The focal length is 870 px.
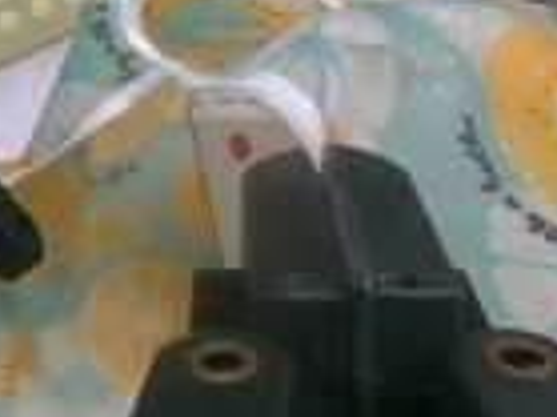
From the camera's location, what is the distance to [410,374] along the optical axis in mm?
81

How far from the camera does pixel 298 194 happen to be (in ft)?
0.354

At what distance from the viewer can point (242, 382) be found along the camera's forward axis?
7.0cm

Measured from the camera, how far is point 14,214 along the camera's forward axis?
0.758 ft

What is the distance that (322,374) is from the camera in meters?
0.082

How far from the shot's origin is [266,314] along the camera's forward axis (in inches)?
3.20

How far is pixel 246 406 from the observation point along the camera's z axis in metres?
0.067

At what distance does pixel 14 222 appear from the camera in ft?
0.756

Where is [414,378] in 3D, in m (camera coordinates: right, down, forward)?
(0.012, 0.016, 0.081)

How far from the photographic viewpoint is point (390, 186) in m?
0.109
